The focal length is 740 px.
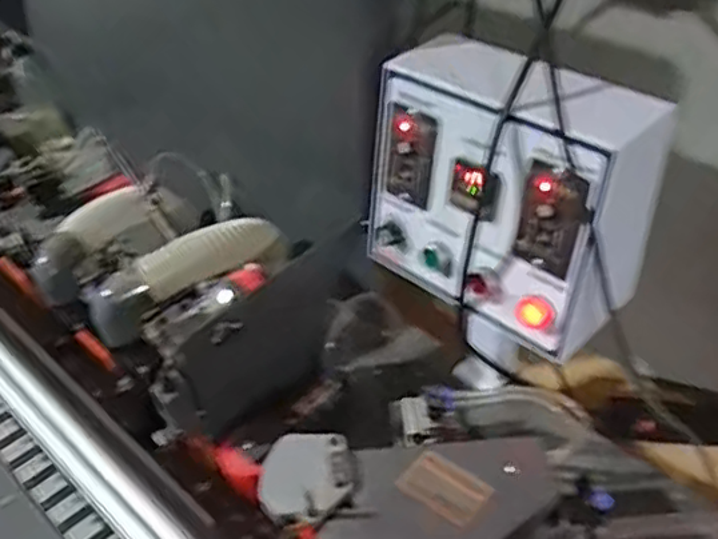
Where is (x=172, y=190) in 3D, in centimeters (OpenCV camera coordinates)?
(-26.5, -11.3, 105.9)

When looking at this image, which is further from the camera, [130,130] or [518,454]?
[130,130]

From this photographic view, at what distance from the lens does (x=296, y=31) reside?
1247 millimetres

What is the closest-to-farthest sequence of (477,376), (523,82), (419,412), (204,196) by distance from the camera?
1. (523,82)
2. (419,412)
3. (477,376)
4. (204,196)

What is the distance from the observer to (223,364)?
0.87m

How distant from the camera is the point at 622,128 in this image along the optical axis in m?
0.59

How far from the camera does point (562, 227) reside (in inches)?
24.66

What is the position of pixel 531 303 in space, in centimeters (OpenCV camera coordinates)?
(15.7, 3.1, 67.5)

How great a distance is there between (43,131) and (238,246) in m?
0.58

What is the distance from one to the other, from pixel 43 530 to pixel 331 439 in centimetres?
32.3

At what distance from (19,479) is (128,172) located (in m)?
0.55

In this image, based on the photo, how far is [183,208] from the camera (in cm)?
110.0

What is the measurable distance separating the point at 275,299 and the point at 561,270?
0.34 metres

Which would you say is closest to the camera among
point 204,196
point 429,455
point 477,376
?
point 429,455

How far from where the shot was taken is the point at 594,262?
62.6cm

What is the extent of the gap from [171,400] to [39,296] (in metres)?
0.46

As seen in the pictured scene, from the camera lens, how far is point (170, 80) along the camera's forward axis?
117.8cm

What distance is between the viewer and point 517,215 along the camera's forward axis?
0.66 m

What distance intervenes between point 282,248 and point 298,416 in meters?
0.22

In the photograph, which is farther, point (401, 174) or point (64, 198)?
point (64, 198)

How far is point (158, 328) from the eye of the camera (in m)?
0.86

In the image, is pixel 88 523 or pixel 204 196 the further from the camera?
pixel 204 196

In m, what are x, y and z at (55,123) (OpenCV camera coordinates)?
(-0.509, -0.245, 1.249)
